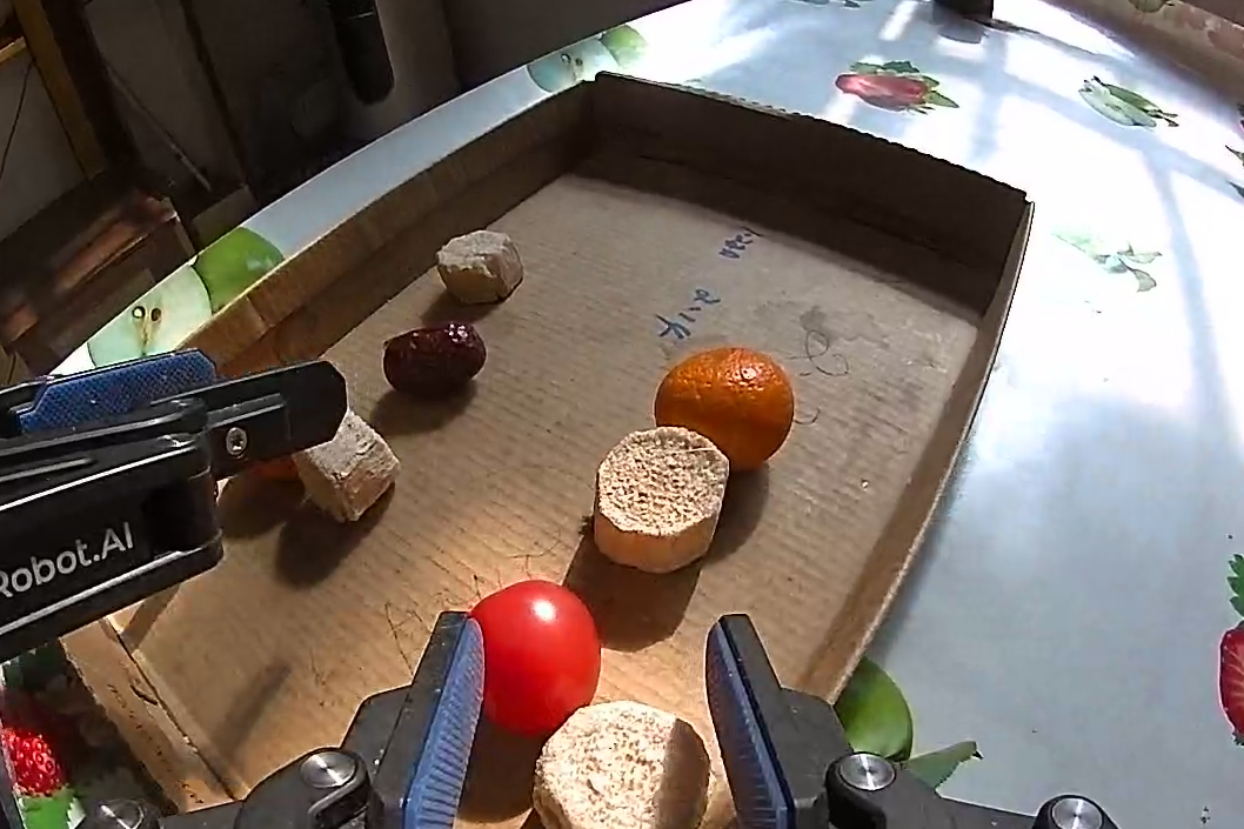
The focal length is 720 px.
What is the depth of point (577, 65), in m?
0.357
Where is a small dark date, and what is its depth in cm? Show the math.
Location: (426, 361)
Endpoints: (383, 371), (485, 353)
Span in pixels = sqrt((485 - 383)**2 + (371 - 353)**2) = 104 px
Real span ~ 3.2 cm
Depth = focal length * real span / span in pixels = 720 * 3.2 / 104 = 22.2 cm
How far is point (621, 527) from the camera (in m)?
0.161
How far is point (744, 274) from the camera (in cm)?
24.7
